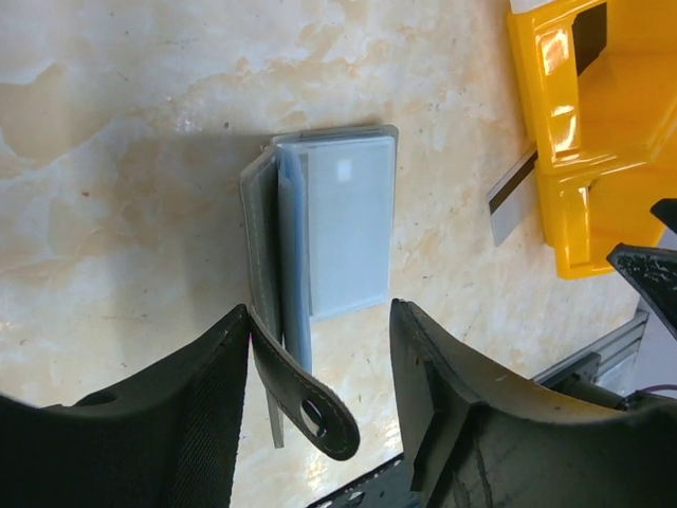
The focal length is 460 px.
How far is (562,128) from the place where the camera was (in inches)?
12.28

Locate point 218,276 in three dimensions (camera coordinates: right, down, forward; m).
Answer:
(-0.056, 0.011, 0.213)

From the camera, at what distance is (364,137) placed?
23.2 centimetres

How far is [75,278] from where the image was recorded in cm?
17.1

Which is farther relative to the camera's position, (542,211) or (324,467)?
(542,211)

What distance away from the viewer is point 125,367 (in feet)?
0.64

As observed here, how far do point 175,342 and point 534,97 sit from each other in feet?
0.87

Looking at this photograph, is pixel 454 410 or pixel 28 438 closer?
pixel 28 438

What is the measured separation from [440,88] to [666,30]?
22.9cm

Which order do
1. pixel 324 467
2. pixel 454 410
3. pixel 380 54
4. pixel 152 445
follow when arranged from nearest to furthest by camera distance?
pixel 152 445
pixel 454 410
pixel 380 54
pixel 324 467

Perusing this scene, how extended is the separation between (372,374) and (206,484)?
0.23 m

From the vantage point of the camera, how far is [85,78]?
0.15 m

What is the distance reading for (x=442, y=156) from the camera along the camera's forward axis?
0.975 feet

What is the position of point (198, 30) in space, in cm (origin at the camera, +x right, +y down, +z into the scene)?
(-5.5, -8.7, 17.6)

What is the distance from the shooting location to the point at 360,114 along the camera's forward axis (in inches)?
9.53

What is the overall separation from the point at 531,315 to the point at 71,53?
1.439 feet

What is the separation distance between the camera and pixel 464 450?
7.5cm

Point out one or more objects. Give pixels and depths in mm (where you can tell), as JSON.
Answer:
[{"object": "grey-blue card", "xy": [349, 228], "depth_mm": 237}, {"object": "card holder", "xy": [264, 233]}]
